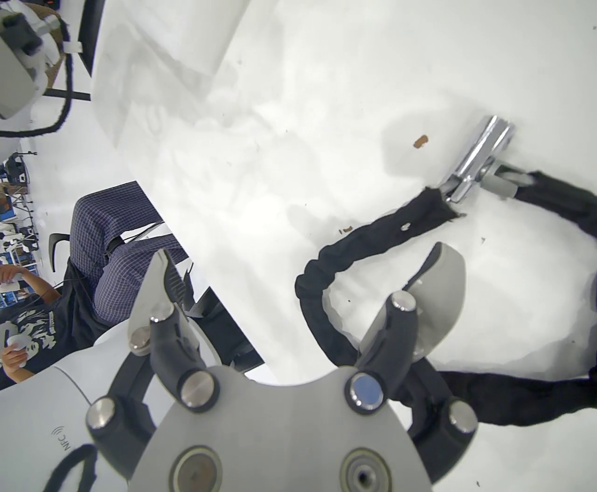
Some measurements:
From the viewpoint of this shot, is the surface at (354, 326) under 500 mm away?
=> Yes.
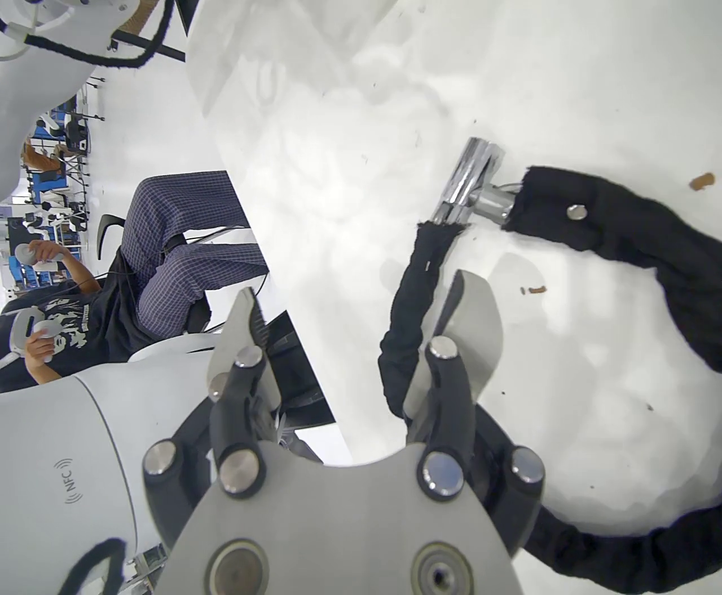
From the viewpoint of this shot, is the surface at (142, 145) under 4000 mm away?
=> Yes.
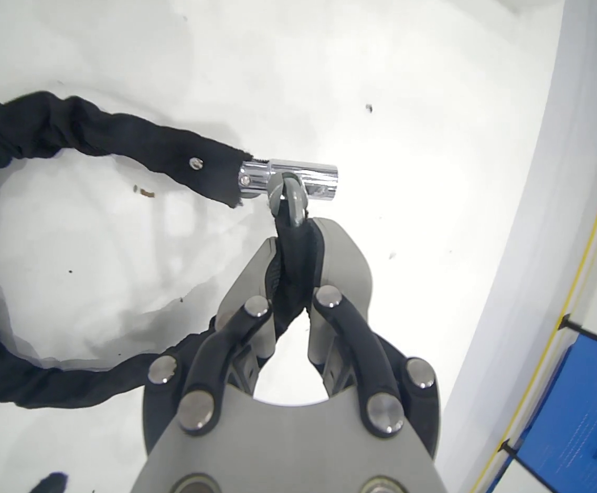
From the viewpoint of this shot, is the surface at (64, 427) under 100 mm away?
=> No.
